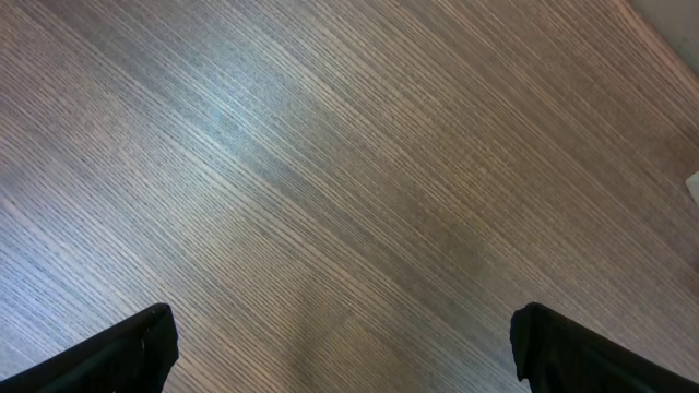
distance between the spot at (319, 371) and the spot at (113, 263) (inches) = 6
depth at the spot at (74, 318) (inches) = 8
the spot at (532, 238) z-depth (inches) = 9
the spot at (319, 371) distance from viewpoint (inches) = 9
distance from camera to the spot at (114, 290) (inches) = 9
